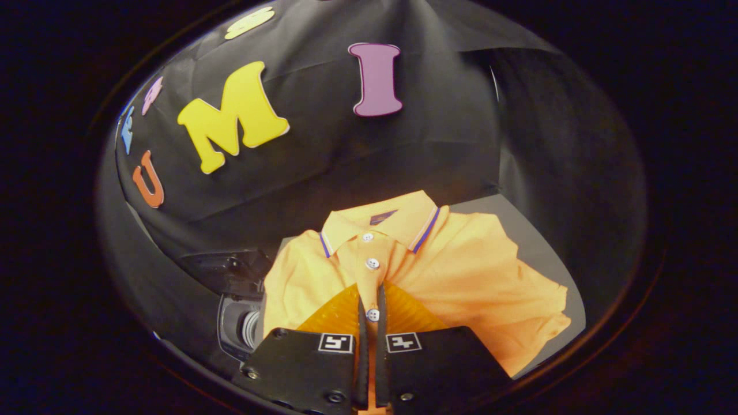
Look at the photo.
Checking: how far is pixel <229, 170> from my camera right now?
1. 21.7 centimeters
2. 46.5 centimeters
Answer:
2.
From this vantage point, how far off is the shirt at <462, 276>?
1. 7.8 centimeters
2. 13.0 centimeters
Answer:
2.
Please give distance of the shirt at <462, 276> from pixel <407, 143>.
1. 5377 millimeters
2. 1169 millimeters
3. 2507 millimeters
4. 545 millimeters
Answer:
4.
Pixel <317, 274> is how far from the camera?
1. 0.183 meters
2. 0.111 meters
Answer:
1.
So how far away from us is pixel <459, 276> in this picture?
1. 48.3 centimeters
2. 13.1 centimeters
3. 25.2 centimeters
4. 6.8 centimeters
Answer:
2.
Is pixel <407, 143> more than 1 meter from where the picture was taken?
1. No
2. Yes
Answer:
1.
